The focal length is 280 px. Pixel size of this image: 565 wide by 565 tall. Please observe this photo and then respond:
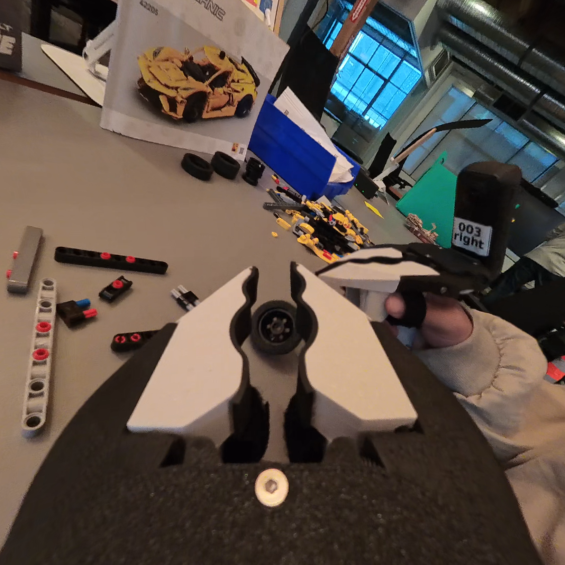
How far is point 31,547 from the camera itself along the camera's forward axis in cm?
4.3

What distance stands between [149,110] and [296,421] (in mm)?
396

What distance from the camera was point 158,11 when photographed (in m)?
0.301

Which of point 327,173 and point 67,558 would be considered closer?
point 67,558

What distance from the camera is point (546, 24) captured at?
3729 millimetres

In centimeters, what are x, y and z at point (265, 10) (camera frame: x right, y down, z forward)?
(-2.8, -43.6, 46.9)

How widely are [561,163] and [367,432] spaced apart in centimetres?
722.1

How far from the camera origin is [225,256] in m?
0.294

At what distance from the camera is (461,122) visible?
1451mm

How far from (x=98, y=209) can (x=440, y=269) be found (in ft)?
0.982

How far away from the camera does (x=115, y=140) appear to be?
33.5 centimetres

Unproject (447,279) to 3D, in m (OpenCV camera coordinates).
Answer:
(0.134, -0.001, 0.228)

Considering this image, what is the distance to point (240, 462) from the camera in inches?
6.10

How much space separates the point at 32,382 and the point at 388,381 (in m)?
0.153

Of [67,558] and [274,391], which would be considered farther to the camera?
[274,391]

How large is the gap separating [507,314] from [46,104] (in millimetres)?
1497

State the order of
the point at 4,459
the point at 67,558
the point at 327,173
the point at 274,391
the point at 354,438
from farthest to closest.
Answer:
1. the point at 327,173
2. the point at 274,391
3. the point at 4,459
4. the point at 354,438
5. the point at 67,558

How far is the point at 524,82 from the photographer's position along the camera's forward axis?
14.186ft

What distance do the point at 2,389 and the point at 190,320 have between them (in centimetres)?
10.5

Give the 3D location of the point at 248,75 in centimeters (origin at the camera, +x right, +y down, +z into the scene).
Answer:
(-5.3, -32.2, 45.1)

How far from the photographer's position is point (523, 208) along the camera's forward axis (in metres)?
4.666

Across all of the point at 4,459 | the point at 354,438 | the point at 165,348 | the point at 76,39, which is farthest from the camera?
the point at 76,39
